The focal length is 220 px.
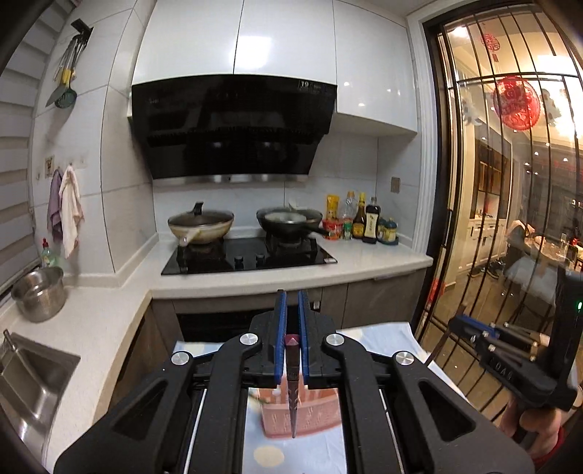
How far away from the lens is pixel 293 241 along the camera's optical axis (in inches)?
43.26

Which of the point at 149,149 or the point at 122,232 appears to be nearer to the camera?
the point at 122,232

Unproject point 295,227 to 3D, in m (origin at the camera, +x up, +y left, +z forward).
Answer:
(0.042, -0.014, 0.981)

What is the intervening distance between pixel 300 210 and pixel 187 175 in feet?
2.08

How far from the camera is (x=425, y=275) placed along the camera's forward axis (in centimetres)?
106.6

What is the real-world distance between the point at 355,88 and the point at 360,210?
0.69m

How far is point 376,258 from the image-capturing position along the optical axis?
40.85 inches

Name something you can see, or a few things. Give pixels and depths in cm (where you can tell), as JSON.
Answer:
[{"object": "sink", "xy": [26, 379]}, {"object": "dark chopstick", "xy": [292, 394]}, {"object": "stove", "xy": [248, 255], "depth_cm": 101.4}, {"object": "pink perforated utensil basket", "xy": [317, 419], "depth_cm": 29.2}, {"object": "steel pot", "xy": [38, 294]}]

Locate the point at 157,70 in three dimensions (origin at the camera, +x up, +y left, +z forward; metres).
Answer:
(0.691, 0.557, 0.611)

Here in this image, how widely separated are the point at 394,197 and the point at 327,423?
4.222ft

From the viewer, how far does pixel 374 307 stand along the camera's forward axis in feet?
3.29

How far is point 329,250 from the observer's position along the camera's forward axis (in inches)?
44.38

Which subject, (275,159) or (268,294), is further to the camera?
(275,159)

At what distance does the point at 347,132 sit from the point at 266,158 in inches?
23.57

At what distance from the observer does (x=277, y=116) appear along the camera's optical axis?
855mm

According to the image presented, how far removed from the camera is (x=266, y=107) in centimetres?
81.9

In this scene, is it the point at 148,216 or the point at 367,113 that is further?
the point at 148,216

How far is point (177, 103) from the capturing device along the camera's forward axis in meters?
0.70
